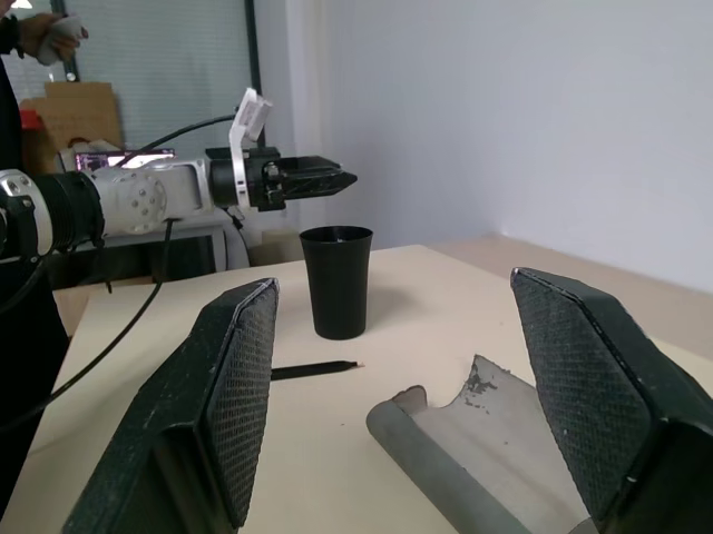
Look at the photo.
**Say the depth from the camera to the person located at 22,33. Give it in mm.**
815

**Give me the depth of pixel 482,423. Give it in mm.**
346

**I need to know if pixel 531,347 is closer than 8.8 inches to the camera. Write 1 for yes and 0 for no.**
1

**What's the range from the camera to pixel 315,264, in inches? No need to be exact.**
17

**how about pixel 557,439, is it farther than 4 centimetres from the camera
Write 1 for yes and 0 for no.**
1

